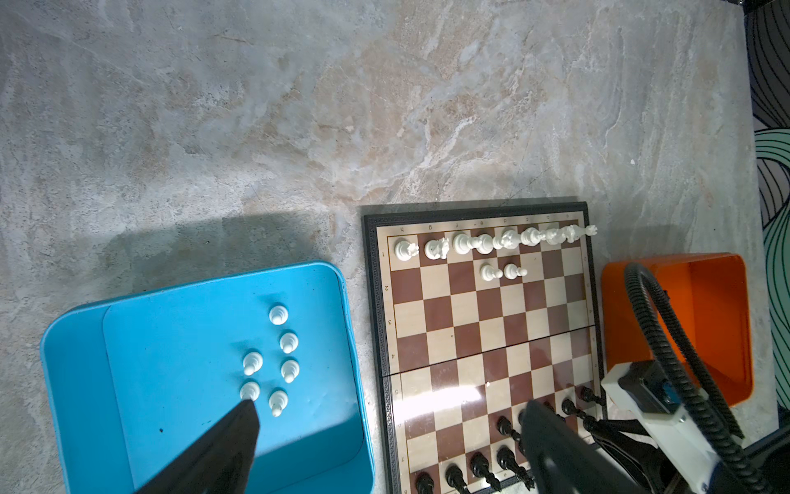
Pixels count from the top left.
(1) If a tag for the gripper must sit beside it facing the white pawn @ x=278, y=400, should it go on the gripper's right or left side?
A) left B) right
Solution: A
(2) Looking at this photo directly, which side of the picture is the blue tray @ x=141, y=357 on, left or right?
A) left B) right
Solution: A
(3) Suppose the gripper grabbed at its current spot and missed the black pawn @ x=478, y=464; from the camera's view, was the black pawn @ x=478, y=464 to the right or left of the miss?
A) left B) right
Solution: B
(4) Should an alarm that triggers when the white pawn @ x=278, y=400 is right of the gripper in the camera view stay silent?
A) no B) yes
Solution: B
